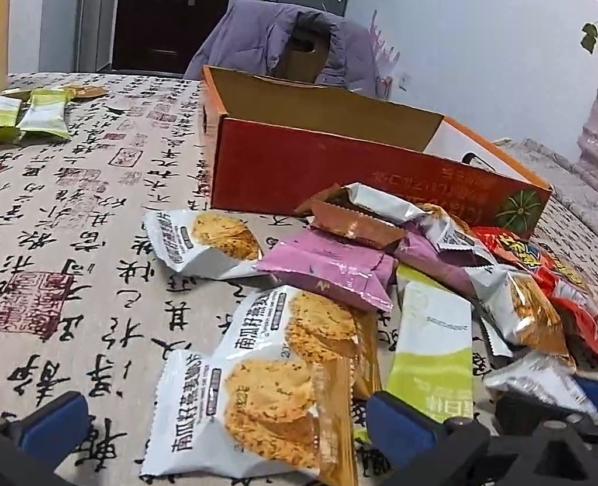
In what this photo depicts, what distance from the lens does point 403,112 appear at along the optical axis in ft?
1.806

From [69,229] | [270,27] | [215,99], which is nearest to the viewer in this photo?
[69,229]

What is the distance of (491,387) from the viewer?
0.635 feet

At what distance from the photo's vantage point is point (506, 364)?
0.800 ft

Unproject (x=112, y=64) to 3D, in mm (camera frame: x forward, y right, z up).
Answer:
(4214, -1956, 2019)

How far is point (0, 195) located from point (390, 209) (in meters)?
0.283

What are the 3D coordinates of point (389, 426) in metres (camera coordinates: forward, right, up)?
(0.120, 0.028, -0.053)

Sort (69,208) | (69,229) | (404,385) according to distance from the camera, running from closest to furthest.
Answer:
(404,385)
(69,229)
(69,208)

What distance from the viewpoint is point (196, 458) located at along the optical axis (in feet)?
0.448

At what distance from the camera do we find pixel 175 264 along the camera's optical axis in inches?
8.72

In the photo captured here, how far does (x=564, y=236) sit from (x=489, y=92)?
107.8 centimetres

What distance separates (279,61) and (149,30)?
3.706 metres

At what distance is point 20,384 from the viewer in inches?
5.78

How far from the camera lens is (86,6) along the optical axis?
303.8 centimetres

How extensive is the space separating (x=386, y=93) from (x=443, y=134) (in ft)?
5.882

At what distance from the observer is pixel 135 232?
0.267m

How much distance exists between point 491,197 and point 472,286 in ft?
0.430

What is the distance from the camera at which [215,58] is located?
1.208m

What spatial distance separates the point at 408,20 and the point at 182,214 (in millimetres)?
2157

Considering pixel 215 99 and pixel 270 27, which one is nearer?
pixel 215 99

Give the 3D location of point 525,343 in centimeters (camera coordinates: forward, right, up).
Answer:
(22.3, 13.3, -5.3)

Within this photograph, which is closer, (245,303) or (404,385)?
(404,385)

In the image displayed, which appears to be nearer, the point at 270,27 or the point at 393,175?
the point at 393,175
